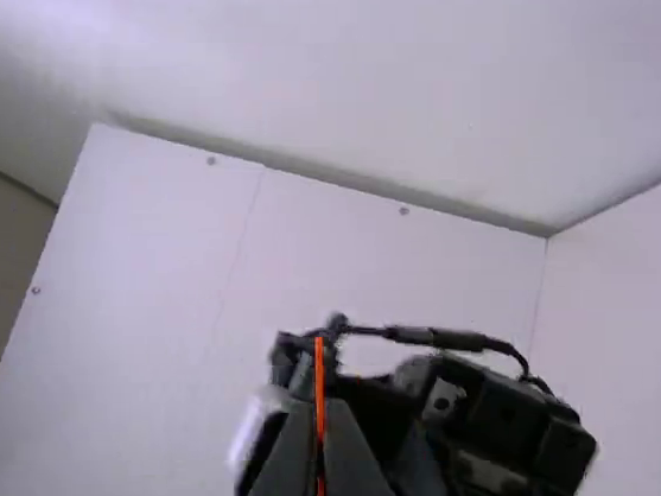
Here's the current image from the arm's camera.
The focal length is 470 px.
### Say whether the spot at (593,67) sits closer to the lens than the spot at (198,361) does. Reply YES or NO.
YES

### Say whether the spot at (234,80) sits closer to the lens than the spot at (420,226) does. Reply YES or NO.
YES

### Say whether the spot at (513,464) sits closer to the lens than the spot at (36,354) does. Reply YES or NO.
YES

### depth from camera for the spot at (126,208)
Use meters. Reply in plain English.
From where the picture was taken, the spot at (126,208) is about 0.935 m away.

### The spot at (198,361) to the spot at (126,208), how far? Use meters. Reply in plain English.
The segment joining the spot at (198,361) and the spot at (126,208) has a length of 0.344 m.

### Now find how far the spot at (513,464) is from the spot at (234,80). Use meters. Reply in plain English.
distance from the spot at (234,80) to the spot at (513,464) is roughly 0.706 m

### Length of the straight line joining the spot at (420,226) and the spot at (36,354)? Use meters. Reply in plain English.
Straight-line distance, the spot at (420,226) to the spot at (36,354): 0.788 m.

